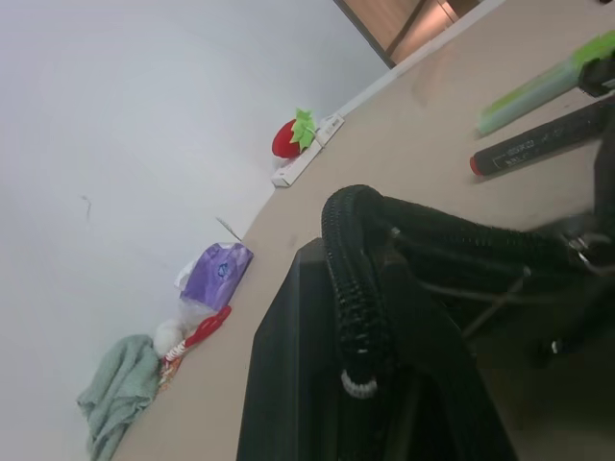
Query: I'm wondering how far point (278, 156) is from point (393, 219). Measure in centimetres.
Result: About 72.3 cm.
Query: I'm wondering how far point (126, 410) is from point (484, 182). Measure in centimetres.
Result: About 52.9 cm.
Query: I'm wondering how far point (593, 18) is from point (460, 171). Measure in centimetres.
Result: About 16.7 cm.
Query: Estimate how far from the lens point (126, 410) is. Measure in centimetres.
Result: About 51.3 cm.
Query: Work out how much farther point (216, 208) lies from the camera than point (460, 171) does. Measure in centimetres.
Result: About 44.4 cm.
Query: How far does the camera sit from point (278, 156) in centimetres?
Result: About 78.3 cm.
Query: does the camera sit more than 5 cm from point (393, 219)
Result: Yes.
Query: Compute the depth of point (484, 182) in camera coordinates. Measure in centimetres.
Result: About 26.9 cm.
